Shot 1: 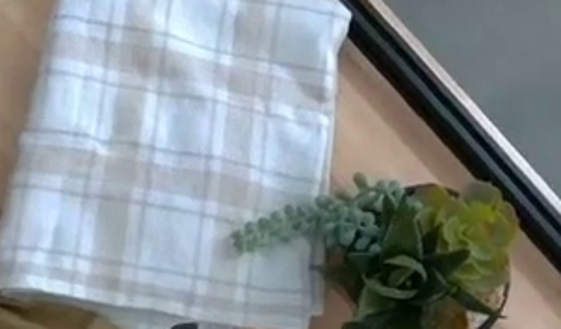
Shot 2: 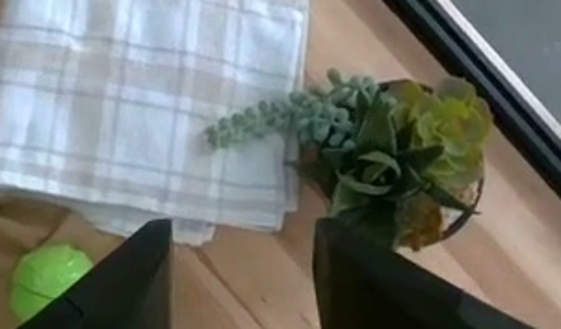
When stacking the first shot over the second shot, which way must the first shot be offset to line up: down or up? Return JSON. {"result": "up"}
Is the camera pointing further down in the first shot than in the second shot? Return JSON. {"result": "no"}
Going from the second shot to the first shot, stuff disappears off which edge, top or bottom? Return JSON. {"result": "bottom"}
